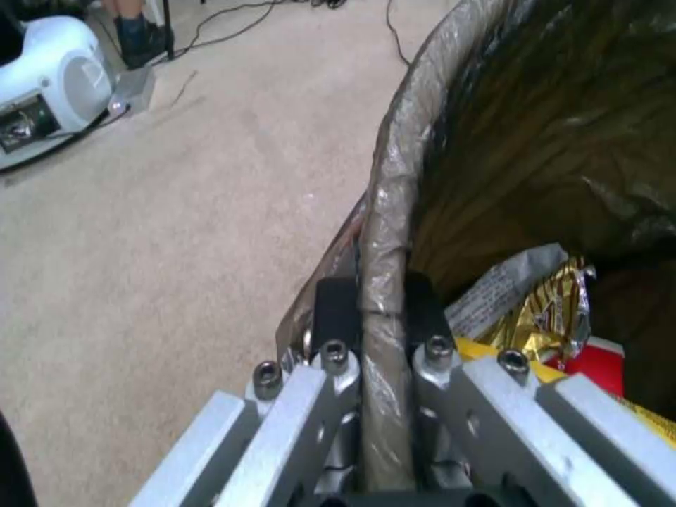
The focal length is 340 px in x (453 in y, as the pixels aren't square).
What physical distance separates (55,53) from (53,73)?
53 mm

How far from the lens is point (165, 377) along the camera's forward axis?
0.626m

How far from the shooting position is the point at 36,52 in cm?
106.5

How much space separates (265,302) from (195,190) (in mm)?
399

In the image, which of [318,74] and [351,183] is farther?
[318,74]

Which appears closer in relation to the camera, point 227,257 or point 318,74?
point 227,257

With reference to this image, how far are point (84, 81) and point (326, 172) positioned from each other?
907 millimetres

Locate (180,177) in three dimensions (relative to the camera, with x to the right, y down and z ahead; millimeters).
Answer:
(-444, -169, 984)

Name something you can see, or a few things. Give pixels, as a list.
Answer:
- gold foil wrapper (546, 310)

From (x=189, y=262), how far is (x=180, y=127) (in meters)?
0.522

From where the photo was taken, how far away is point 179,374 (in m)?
0.626

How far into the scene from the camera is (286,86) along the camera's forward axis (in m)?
1.204

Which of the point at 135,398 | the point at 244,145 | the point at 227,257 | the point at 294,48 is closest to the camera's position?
the point at 135,398

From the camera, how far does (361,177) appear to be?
2.853 feet

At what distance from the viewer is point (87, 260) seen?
0.836 metres

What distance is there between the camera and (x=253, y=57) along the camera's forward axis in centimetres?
138.3

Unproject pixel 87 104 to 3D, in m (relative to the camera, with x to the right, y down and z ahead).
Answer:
(-0.852, -0.389, 1.173)

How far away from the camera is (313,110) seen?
1.086 meters
